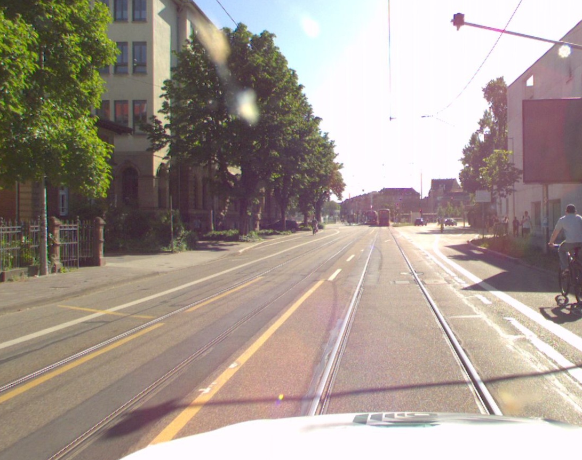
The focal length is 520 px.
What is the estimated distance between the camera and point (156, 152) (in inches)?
1609

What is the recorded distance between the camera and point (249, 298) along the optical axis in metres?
10.7

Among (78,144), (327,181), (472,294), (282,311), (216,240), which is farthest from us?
(327,181)

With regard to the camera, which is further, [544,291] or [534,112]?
[534,112]

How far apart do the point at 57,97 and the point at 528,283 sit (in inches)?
515

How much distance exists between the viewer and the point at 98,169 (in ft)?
48.5

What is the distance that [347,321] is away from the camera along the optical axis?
797 centimetres

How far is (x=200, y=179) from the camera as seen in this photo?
4783cm

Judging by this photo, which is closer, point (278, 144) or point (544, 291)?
point (544, 291)

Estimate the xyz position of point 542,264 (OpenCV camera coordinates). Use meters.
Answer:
(8.19, 1.13, 15.64)

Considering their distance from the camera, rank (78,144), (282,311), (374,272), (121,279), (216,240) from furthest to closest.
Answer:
(216,240) > (121,279) > (374,272) > (78,144) > (282,311)

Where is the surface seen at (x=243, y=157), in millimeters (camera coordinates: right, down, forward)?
(-2838, -4815, 35727)

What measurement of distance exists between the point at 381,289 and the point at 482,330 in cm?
461

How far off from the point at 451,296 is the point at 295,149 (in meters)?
31.2

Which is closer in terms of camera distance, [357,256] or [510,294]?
[510,294]

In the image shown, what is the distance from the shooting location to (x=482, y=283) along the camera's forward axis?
12.2 meters

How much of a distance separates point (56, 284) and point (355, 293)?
8.27m

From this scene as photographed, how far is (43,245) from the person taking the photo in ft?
55.2

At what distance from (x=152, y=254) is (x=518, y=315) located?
20.8 meters

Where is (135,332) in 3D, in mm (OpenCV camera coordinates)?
(-2028, 1383, 7673)

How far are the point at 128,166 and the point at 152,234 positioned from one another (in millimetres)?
11768

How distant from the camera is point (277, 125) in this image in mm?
35409

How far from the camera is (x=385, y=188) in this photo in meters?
70.9
